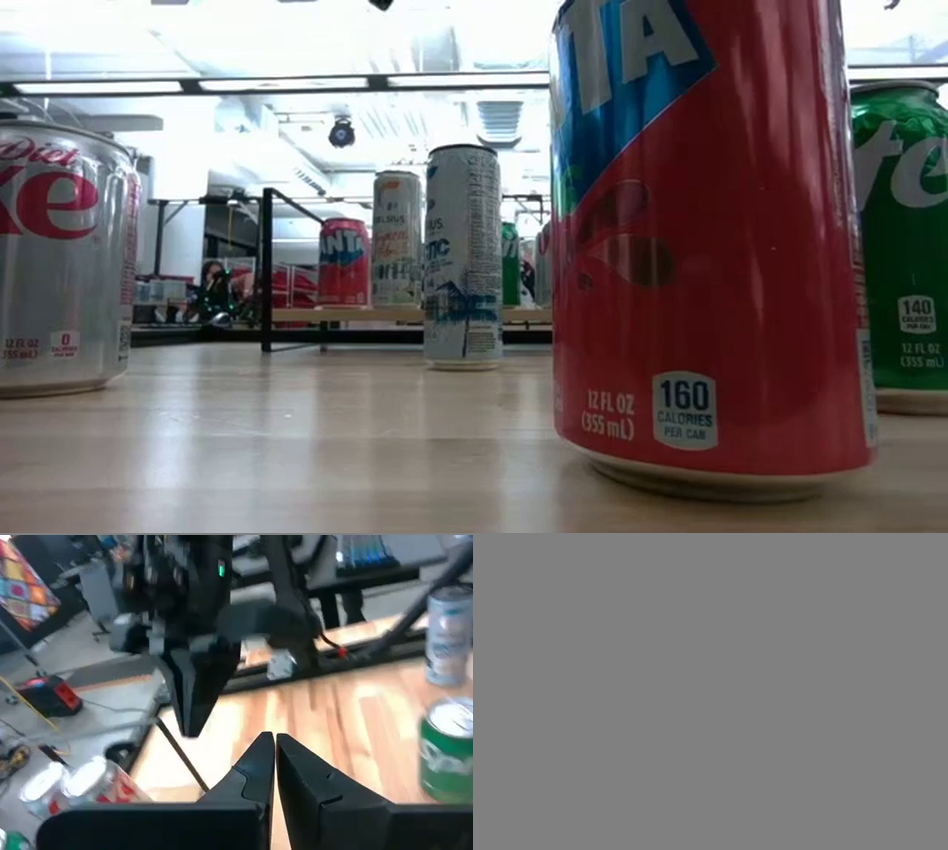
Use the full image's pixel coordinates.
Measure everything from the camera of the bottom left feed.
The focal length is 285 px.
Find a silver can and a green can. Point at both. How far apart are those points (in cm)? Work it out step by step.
Silver can: pixel (450, 632), depth ≈ 40.6 cm
Green can: pixel (457, 749), depth ≈ 27.1 cm
Offset in the image plane ≈ 16.9 cm
Depth offset = 40.6 - 27.1 = 13.5 cm
Straight-line distance = √(offset in the image plane² + depth offset²) = √(16.9² + 13.5²) = 21.6 cm
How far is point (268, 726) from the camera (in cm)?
53.4
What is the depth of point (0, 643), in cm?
354.9
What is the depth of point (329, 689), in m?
0.555
